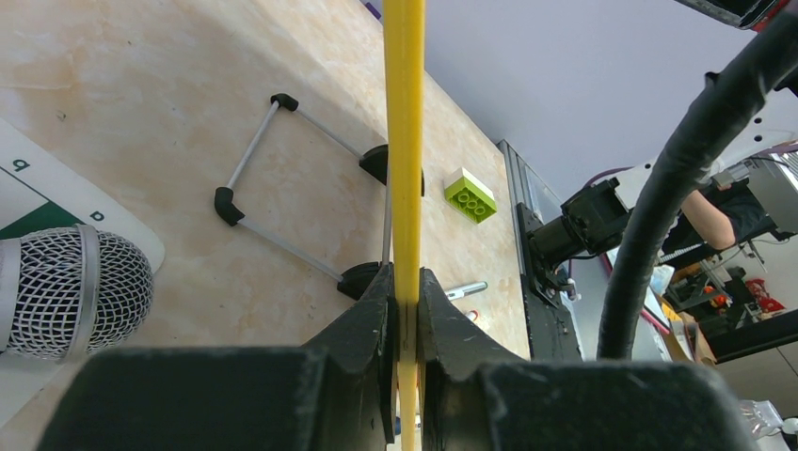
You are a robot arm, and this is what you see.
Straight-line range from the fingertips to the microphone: 11.6 centimetres.
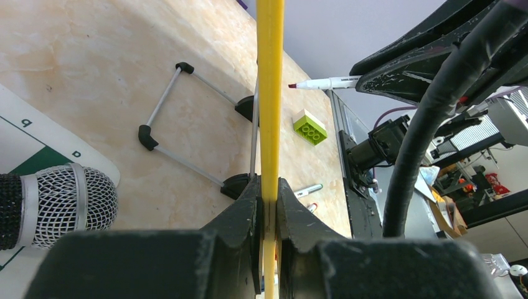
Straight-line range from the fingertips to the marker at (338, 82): 12.4 centimetres.
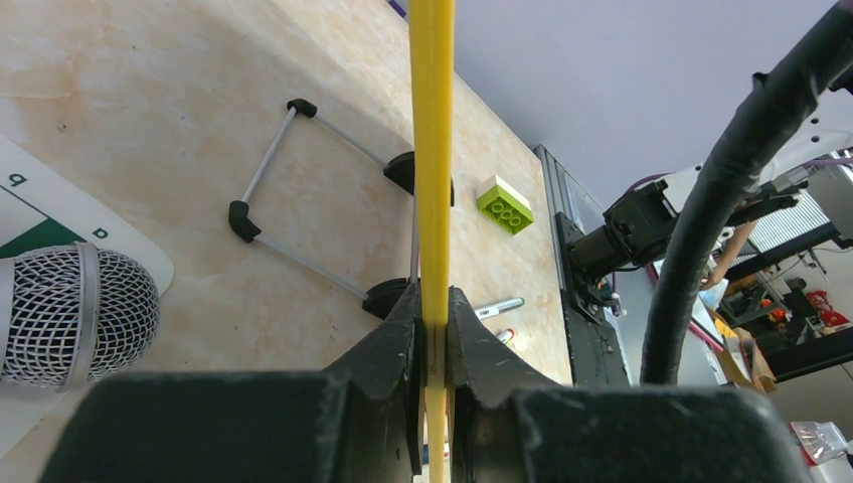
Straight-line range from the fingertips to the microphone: 11.1 centimetres.
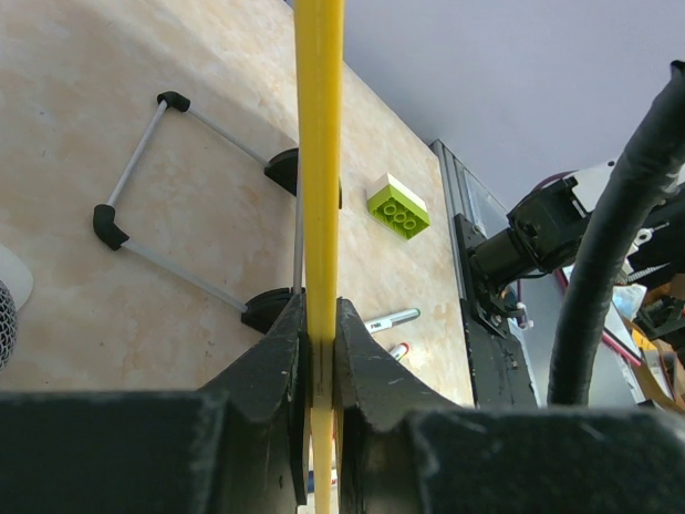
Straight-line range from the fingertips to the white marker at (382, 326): 24.7 centimetres.
